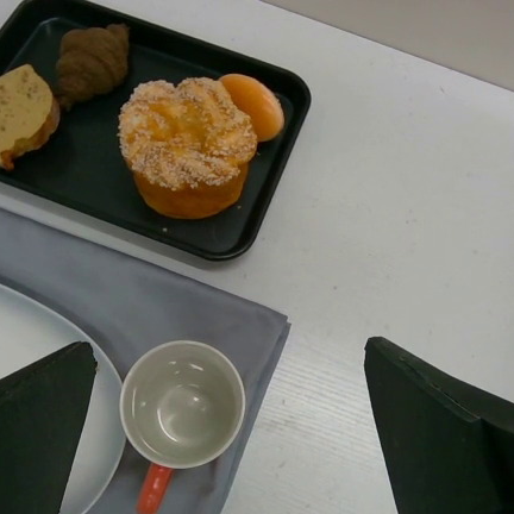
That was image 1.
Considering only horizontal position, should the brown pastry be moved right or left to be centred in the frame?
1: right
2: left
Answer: 1
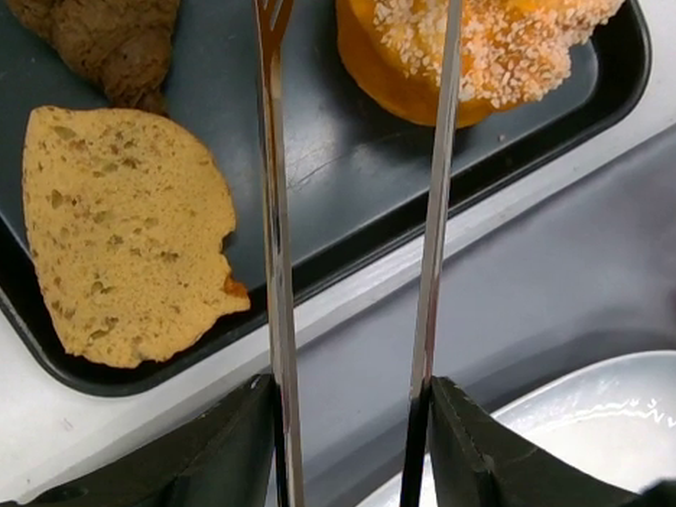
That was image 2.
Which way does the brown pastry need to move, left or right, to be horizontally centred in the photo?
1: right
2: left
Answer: 1
